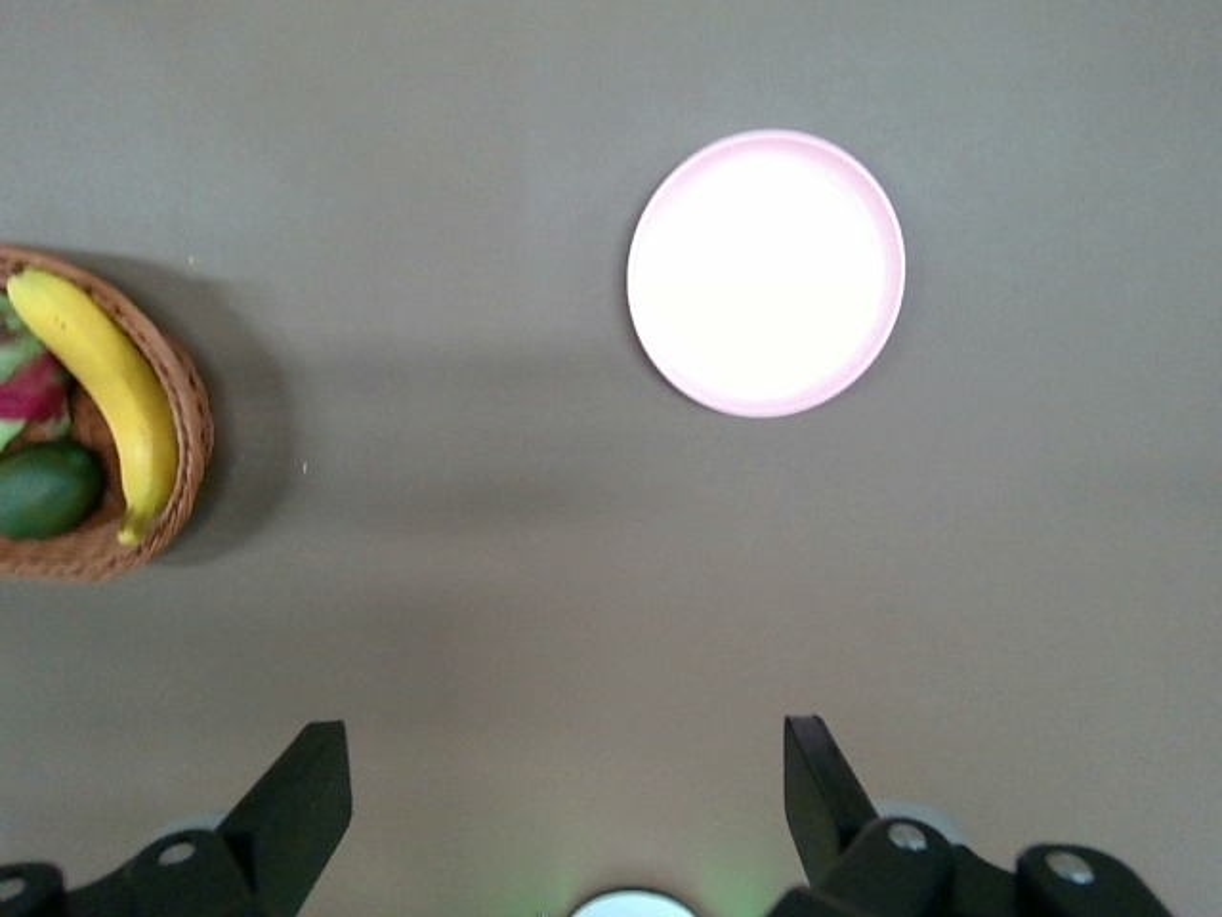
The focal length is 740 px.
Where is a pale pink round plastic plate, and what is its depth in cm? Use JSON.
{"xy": [766, 258], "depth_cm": 53.6}
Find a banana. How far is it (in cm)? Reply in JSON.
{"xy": [58, 310], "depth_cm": 47.4}
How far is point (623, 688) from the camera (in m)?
0.641
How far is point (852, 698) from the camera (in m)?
0.634
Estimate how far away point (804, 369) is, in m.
0.552
